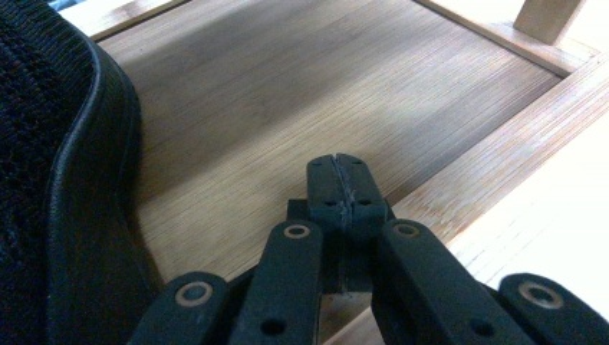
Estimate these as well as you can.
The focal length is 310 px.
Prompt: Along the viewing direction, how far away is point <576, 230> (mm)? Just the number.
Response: 103

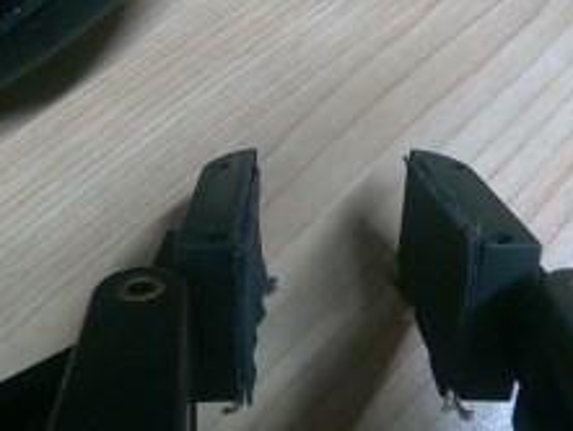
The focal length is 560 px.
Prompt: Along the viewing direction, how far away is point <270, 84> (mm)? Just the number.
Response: 127

